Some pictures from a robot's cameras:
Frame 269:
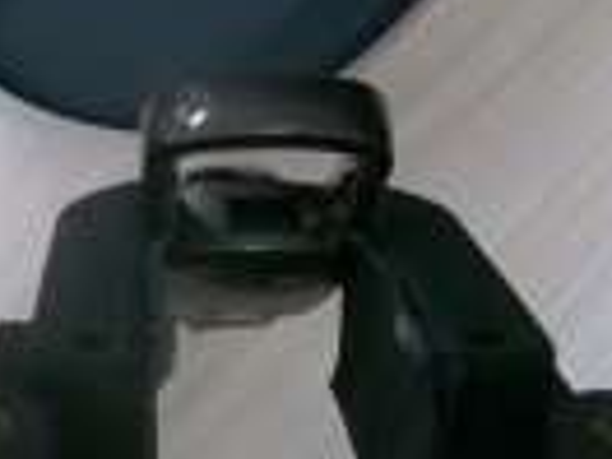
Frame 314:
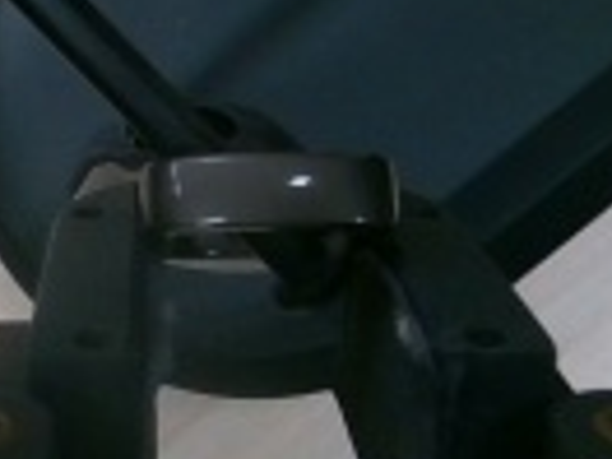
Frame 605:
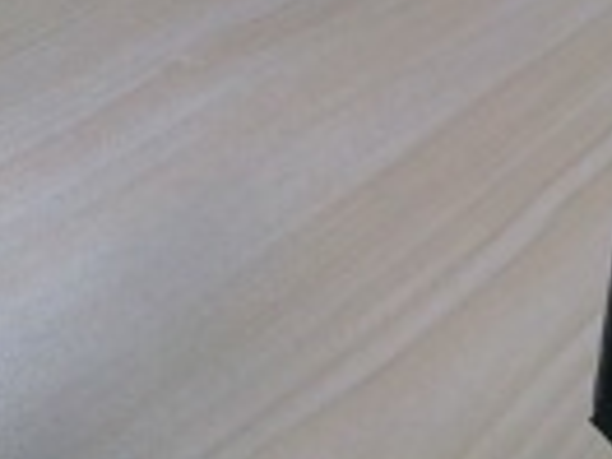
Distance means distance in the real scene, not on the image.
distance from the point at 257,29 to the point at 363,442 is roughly 8cm
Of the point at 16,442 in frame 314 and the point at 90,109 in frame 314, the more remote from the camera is the point at 90,109 in frame 314.
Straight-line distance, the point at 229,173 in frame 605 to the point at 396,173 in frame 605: 3cm.
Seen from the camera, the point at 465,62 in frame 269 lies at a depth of 28cm.
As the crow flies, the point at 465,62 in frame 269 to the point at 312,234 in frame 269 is 19cm.
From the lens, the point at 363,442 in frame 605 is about 16cm away.
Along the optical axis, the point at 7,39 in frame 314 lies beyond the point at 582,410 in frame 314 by 17cm.
